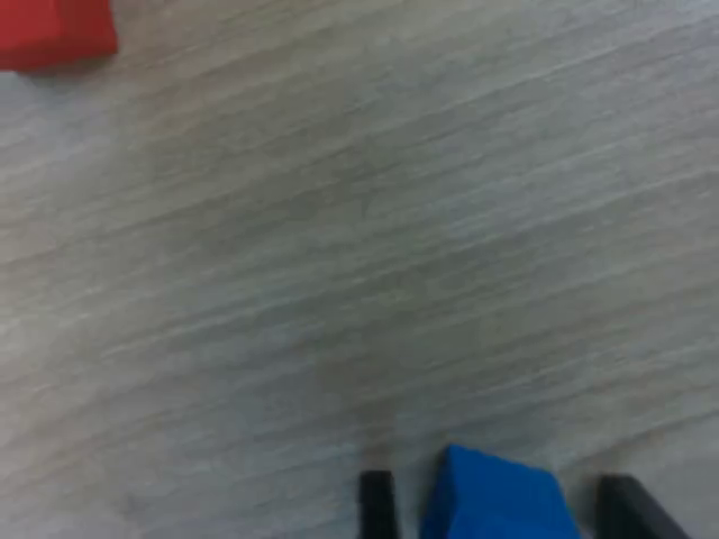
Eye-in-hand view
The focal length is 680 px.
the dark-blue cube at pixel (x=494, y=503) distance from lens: 14 centimetres.
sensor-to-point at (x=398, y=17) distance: 14 centimetres.
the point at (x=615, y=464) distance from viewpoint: 16 centimetres.
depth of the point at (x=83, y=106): 15 centimetres.
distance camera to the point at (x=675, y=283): 15 centimetres.
